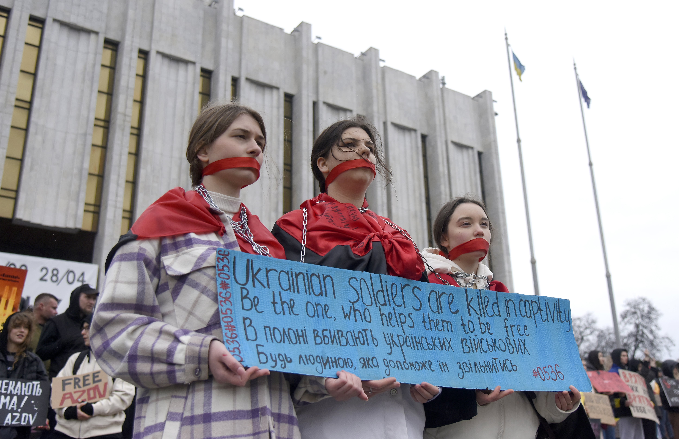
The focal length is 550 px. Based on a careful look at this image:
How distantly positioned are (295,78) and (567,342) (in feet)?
66.4

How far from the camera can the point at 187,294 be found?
2109mm

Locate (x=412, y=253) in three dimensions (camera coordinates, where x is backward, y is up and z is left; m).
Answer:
(-2.72, -0.16, -0.36)

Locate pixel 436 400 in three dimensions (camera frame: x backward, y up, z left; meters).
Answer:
(-2.77, -0.90, -0.48)

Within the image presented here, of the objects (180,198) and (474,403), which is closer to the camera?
(180,198)

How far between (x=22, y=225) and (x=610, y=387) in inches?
635

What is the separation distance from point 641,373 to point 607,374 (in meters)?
1.89

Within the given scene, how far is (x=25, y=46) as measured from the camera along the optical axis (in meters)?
17.2

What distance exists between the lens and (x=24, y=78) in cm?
1695

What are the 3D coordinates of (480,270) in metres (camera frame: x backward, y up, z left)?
(-3.37, -0.31, -0.86)

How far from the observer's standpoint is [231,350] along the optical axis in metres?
1.92

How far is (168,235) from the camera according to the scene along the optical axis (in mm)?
2131

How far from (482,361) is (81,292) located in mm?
5132

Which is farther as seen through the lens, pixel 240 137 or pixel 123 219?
pixel 123 219

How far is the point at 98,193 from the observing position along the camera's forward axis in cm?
1770

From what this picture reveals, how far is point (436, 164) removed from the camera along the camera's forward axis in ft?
82.0

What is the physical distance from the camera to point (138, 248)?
6.83 feet

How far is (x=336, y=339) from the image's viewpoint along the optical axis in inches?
88.0

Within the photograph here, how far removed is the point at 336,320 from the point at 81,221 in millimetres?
16533

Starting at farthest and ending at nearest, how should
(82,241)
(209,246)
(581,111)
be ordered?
(581,111), (82,241), (209,246)

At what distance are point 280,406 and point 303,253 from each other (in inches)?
29.0

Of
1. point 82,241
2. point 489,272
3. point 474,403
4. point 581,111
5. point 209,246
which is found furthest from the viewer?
point 581,111

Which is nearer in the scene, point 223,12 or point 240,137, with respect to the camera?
point 240,137
